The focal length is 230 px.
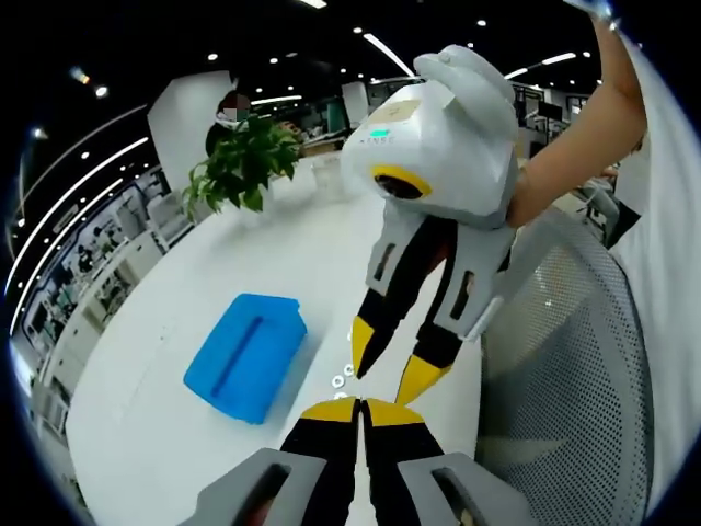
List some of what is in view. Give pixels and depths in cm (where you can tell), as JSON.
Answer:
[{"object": "container", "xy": [246, 354], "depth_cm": 29.8}, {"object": "grey mesh chair", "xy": [569, 361]}]

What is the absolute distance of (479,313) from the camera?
0.111 meters

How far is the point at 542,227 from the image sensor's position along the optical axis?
0.670ft

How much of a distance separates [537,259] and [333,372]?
0.282 m

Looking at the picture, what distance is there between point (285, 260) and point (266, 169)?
0.280 m

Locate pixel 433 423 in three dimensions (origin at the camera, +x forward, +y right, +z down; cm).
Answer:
(19.5, 7.0, 14.1)

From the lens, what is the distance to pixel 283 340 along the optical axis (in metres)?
0.263

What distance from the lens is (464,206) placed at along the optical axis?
0.089 m

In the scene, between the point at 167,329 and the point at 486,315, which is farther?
the point at 167,329

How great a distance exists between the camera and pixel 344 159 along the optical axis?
95 mm

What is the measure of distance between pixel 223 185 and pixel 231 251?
190 millimetres

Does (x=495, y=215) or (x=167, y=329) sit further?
(x=167, y=329)

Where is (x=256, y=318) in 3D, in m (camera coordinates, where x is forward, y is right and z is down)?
(0.347, -0.175, 0.057)

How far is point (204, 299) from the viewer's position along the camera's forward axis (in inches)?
16.81

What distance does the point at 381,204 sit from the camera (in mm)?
584

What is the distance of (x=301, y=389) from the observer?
0.820ft

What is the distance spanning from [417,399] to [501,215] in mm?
201
